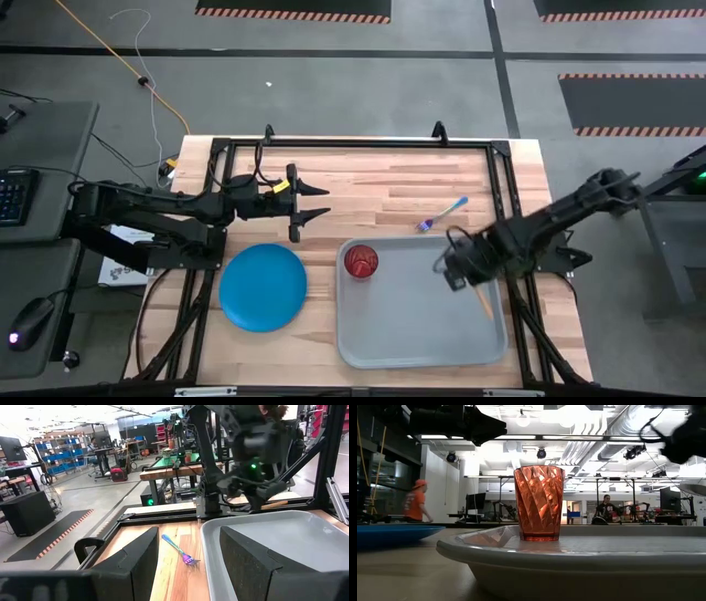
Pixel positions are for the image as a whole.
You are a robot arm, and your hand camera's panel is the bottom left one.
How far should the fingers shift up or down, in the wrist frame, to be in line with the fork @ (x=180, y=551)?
24.8 cm down.
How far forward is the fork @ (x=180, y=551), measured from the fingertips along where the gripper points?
33.7 cm.
